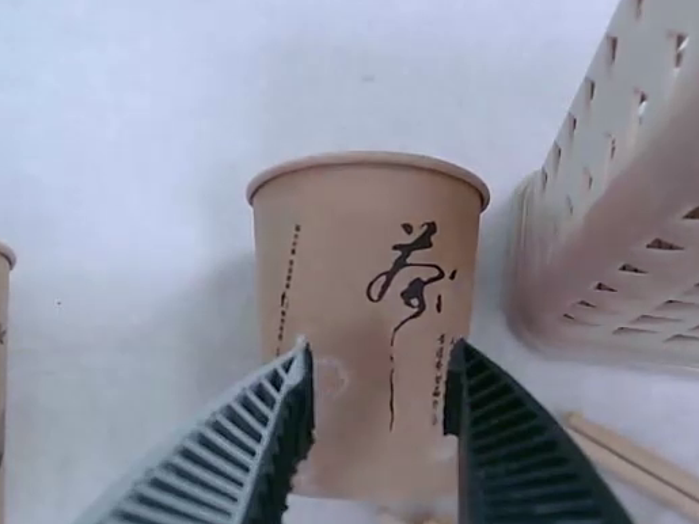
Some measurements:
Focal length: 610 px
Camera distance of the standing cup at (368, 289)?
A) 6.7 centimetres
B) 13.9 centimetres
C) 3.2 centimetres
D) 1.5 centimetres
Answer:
B) 13.9 centimetres
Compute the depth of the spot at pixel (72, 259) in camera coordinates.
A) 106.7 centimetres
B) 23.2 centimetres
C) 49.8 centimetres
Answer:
B) 23.2 centimetres
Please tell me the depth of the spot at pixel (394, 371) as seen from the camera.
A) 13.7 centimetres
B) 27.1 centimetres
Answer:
A) 13.7 centimetres
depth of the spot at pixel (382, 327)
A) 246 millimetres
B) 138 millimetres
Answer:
B) 138 millimetres
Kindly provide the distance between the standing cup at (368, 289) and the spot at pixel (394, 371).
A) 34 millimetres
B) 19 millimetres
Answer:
B) 19 millimetres
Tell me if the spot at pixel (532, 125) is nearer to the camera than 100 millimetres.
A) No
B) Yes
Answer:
A) No
